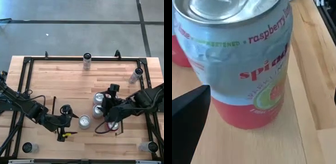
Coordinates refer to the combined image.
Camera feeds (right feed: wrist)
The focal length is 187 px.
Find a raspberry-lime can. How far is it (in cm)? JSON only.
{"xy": [239, 43], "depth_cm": 8.6}
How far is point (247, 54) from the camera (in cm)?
9.0
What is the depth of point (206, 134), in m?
0.169
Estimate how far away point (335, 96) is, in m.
0.109
